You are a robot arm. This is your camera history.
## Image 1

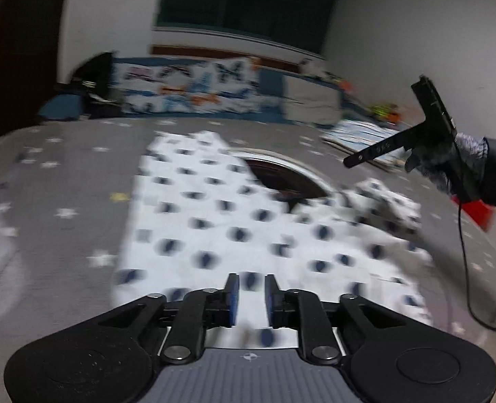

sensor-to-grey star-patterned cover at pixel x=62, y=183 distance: 1.0ft
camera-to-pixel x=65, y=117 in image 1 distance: 3.3ft
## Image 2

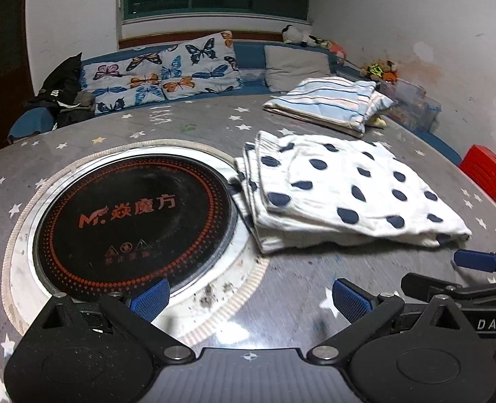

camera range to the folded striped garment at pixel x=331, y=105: 1.4ft
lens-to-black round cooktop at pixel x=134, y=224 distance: 0.8ft
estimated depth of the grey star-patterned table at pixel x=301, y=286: 0.6ft
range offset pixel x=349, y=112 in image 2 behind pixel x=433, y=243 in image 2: 0.7ft
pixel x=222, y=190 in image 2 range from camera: 0.9ft
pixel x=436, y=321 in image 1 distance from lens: 0.7ft
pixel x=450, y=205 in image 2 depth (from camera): 1.0ft
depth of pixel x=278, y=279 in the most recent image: 0.6ft
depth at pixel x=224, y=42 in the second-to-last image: 7.2ft
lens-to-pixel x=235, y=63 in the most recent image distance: 5.5ft
